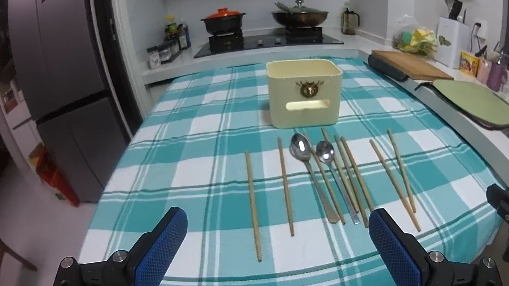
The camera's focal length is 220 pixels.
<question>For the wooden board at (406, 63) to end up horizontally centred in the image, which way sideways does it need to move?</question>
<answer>Left.</answer>
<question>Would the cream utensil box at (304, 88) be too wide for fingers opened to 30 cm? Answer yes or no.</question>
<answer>No.</answer>
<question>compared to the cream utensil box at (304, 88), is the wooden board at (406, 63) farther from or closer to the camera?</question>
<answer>Farther.</answer>
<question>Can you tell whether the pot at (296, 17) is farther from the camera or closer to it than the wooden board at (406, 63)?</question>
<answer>Farther.</answer>
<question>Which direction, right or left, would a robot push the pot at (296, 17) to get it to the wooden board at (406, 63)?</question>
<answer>Right.</answer>
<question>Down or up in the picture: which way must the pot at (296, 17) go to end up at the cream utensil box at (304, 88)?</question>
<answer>Down.</answer>
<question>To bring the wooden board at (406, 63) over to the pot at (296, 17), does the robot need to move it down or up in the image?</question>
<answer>Up.</answer>
